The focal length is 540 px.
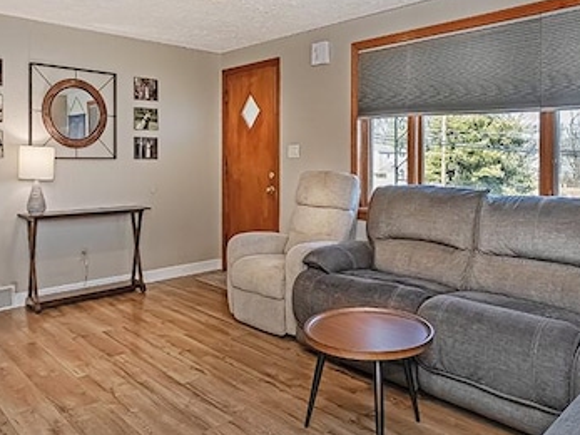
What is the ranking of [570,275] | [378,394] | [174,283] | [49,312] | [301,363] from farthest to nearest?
[174,283], [49,312], [301,363], [570,275], [378,394]

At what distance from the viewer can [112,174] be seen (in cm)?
520

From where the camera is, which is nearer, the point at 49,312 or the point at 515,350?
the point at 515,350

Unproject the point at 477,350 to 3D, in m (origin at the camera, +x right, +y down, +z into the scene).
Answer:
(0.87, 0.61, 2.48)

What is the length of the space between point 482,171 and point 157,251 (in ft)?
10.9

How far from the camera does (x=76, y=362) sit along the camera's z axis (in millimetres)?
3393

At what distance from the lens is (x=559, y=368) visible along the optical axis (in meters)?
2.21

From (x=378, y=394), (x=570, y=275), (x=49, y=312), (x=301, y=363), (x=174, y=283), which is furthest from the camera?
(x=174, y=283)

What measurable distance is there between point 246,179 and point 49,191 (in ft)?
6.14

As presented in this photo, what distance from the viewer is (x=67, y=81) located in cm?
483

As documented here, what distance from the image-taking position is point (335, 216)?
4.17 meters

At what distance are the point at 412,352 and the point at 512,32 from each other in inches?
93.1

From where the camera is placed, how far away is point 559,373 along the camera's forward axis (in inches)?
86.9

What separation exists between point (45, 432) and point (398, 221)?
2337 millimetres

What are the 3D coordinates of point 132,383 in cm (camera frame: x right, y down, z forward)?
(-87, 92, 307)

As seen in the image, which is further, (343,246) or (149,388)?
(343,246)

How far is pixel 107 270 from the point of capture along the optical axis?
208 inches

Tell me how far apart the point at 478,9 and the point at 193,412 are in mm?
3106

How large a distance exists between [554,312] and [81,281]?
4.08 m

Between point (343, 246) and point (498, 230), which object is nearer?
point (498, 230)

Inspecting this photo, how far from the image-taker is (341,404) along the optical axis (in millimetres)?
2780

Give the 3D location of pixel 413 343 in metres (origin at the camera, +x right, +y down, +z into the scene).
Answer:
(0.52, 0.53, 2.28)

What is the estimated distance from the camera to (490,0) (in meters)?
3.57
